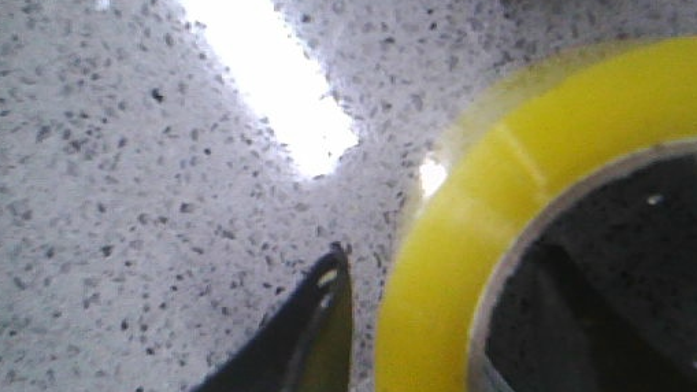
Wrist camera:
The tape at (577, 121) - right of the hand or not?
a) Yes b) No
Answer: a
